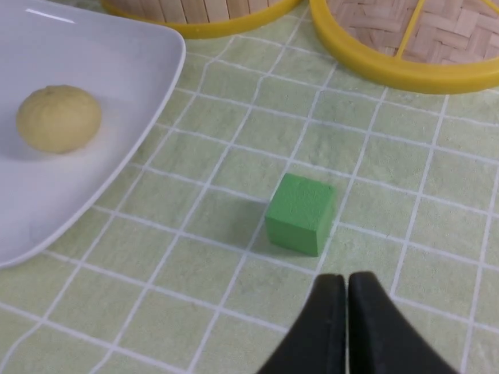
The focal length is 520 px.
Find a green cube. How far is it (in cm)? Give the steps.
Pixel: (300, 215)
Endpoints: (290, 249), (311, 179)
Size in the image = √((311 - 290)² + (249 - 179)²) = 73 px
True size ≈ 4.8 cm
Distance = focal length · true size / size in the image = 520 · 4.8 / 73 = 34.2 cm
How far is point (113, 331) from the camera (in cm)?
31.1
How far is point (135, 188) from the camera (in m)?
0.372
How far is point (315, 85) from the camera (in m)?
0.435
